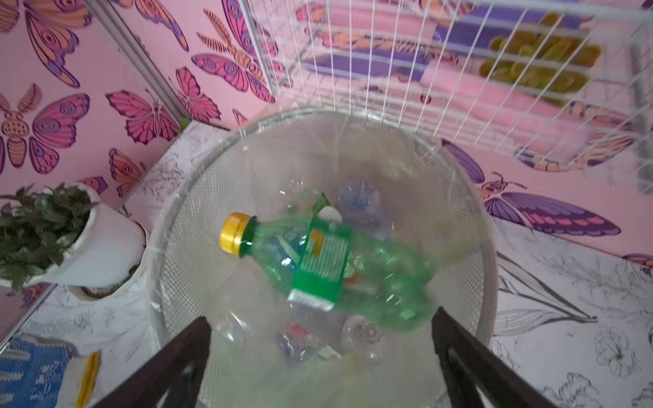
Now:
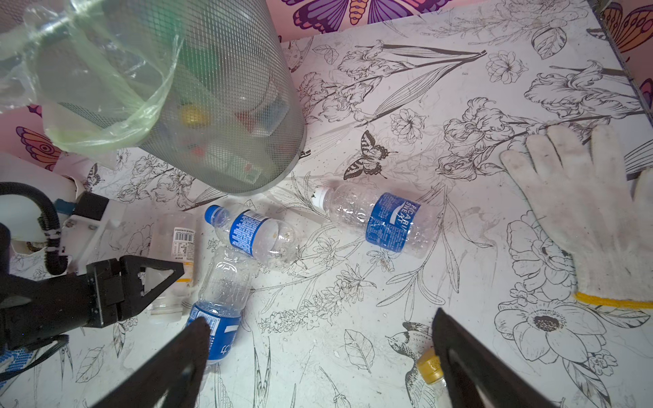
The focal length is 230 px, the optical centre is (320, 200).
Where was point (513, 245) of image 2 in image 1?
out of view
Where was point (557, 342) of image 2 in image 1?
out of view
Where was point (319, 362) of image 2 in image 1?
out of view
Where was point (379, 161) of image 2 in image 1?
hidden
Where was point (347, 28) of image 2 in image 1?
hidden
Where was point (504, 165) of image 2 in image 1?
out of view
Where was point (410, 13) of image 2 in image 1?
[523, 223]
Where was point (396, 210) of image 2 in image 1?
out of view
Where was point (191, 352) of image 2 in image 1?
on the gripper
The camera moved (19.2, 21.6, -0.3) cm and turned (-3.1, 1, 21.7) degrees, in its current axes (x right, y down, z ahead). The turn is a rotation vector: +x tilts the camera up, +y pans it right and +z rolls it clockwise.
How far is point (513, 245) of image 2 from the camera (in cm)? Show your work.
Match in image 1: out of view, so can't triangulate
Estimated depth ≈ 28.5 cm
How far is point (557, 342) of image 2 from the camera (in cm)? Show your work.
Match in image 1: out of view, so can't triangulate
Estimated depth ≈ 24.5 cm
